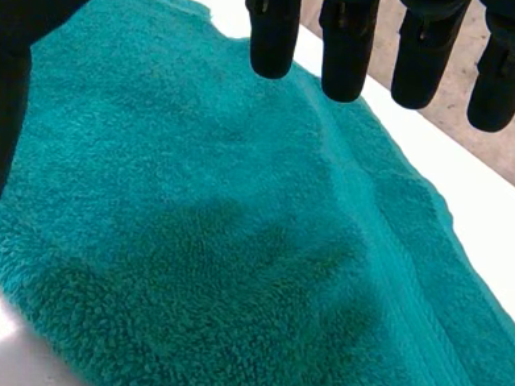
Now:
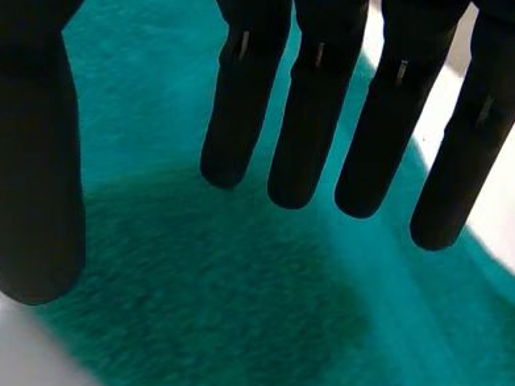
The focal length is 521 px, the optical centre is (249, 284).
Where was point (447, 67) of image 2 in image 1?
[477, 160]
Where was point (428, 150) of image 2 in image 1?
[470, 248]
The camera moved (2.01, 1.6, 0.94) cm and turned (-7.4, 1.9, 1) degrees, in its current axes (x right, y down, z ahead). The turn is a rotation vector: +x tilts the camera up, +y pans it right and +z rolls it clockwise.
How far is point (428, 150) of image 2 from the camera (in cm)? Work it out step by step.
Same point in image 1: (470, 248)
Lens distortion: small
Corrected for the turn = (470, 248) rotated by (7.4, -1.9, -1) degrees = (452, 177)
Parallax in y = 177 − 150 = 27 px
Pixels from centre = 177 − 284 = -107 px
Depth = (focal length × move down − pixels from centre × move ahead) / parallax = (521 × 1.6 − (-107) × 0.94) / 27 = (833.6 − (-100.58)) / 27 = 934.18 / 27 = 34.6 cm
